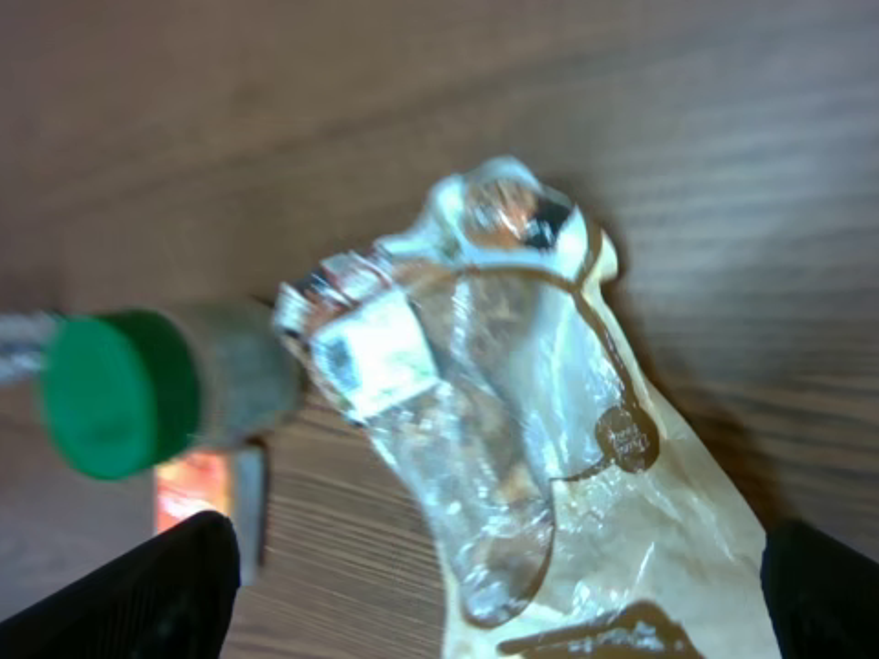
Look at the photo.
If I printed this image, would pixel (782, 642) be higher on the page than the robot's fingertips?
no

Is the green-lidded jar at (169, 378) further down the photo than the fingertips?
no

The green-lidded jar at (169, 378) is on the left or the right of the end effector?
left

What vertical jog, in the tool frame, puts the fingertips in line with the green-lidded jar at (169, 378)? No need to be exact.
38 millimetres down

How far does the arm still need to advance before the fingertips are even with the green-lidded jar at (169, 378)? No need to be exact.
roughly 120 millimetres

